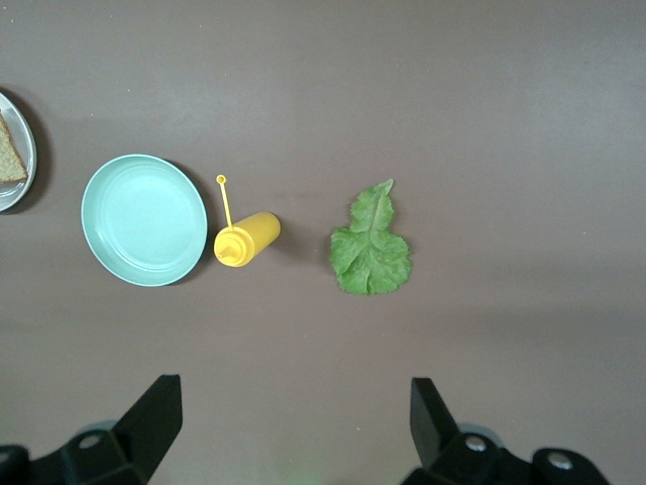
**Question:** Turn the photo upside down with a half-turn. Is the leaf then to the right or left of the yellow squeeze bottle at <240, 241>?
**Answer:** left

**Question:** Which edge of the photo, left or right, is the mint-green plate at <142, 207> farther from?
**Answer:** right

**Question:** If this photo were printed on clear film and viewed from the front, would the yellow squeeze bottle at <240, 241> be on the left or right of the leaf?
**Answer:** left

